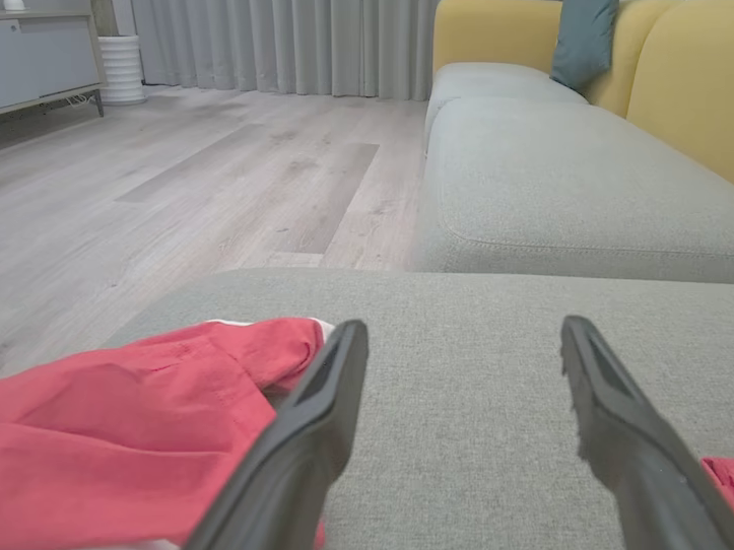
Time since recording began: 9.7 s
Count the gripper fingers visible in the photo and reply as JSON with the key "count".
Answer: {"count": 2}
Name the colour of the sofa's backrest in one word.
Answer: Yellow
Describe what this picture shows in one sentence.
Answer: A two-fingered gripper is held over a grey upholstered surface with red fabric on it, in a room with a grey and yellow sofa, a pale wood-look floor and grey curtains.
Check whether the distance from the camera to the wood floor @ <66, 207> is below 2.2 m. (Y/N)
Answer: Y
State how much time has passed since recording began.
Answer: 9.7 seconds
